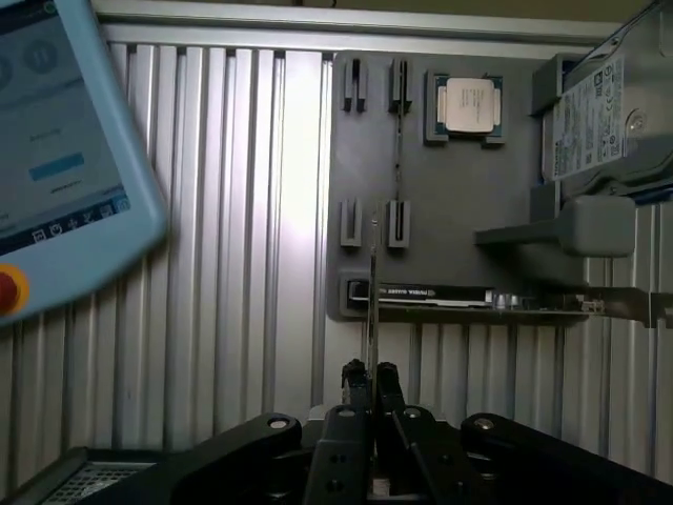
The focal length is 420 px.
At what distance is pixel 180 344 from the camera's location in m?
0.329

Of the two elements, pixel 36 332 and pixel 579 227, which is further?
pixel 36 332

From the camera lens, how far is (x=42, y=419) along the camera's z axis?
1.061 ft

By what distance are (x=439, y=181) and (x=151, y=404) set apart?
28.9 centimetres

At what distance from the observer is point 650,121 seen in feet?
0.704

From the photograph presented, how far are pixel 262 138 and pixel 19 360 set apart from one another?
0.262 metres

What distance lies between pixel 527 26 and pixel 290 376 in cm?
34.7

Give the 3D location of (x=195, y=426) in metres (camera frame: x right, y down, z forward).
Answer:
(-0.112, 0.135, 0.327)

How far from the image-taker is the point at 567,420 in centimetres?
33.7

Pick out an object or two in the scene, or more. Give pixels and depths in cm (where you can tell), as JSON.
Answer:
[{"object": "parts tray", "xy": [462, 210], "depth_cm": 32.9}, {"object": "ram", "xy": [370, 305]}]

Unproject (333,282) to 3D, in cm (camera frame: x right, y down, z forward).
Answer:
(-0.1, 2.0, 32.8)

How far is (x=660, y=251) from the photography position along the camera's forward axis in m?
0.343

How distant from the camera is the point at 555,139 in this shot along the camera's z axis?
0.304 metres

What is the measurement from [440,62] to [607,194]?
0.166 meters

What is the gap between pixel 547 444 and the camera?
3.57 inches

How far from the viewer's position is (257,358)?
0.331 m

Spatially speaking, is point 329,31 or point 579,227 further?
point 329,31

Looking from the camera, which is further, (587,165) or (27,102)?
(27,102)
